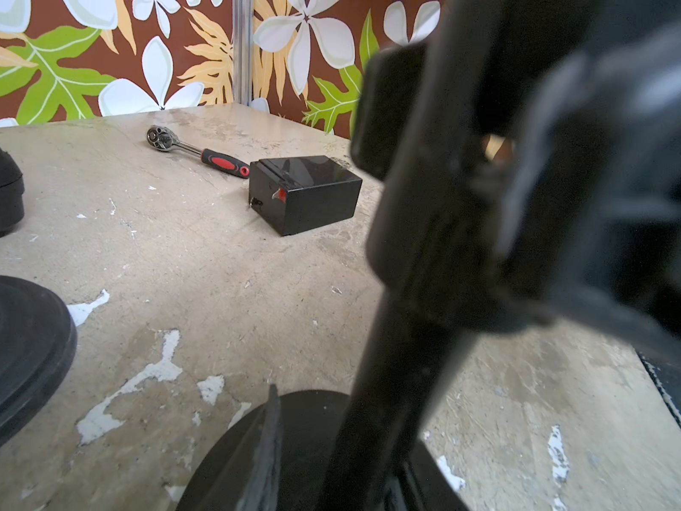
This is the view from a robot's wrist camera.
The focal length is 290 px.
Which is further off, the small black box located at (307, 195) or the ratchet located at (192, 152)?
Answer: The ratchet.
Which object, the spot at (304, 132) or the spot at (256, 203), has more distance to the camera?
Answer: The spot at (304, 132).
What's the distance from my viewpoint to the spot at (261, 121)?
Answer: 58.9 cm.
